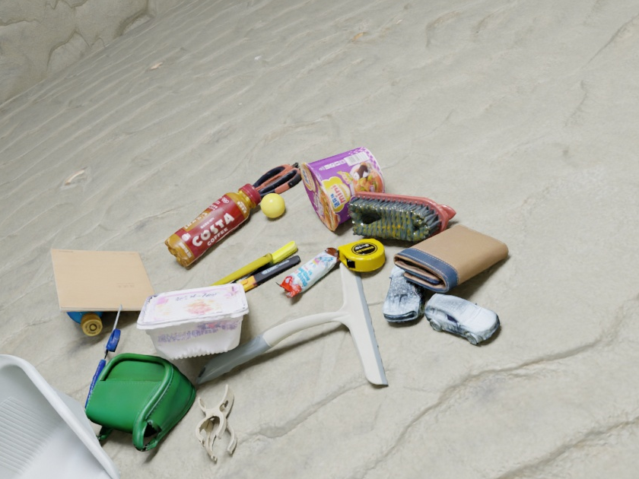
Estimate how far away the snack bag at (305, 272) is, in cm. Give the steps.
Opposite edges: (284, 291), (338, 253)
Actual size across the view ~ 9.2 cm
Size in pixels = sqrt((338 - 284)**2 + (291 - 253)**2) = 66 px
Focal length ~ 700 px
Depth = focal length * actual size / size in pixels = 700 * 9.2 / 66 = 97.6 cm
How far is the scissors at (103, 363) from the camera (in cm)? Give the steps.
Opposite edges: (122, 308), (85, 407)
Actual size across the view ~ 15.1 cm
Size in pixels = sqrt((122 - 85)**2 + (407 - 308)**2) = 106 px
Depth = focal length * actual size / size in pixels = 700 * 15.1 / 106 = 99.7 cm
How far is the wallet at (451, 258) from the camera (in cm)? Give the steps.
Opposite edges: (408, 280), (493, 238)
Actual size across the view ~ 11.6 cm
Size in pixels = sqrt((493 - 408)**2 + (280 - 238)**2) = 95 px
Depth = focal length * actual size / size in pixels = 700 * 11.6 / 95 = 85.5 cm
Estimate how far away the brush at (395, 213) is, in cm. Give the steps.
Opposite edges: (348, 207), (452, 218)
Actual size across the view ~ 14.5 cm
Size in pixels = sqrt((452 - 348)**2 + (218 - 207)**2) = 105 px
Depth = focal length * actual size / size in pixels = 700 * 14.5 / 105 = 96.7 cm
